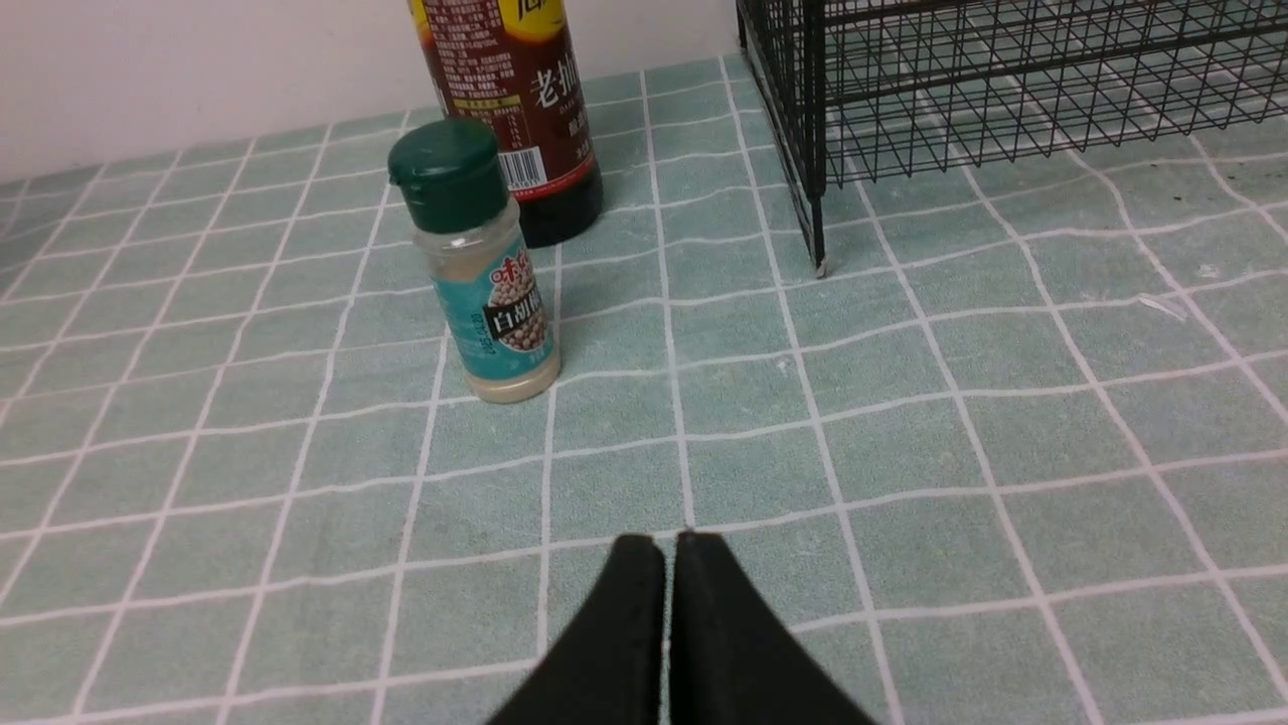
How much is the width of the green-capped shaker?
Options: 293mm | 34mm | 70mm | 143mm
Answer: 34mm
The green-capped shaker — how long is it?
Options: 65mm | 106mm
Answer: 106mm
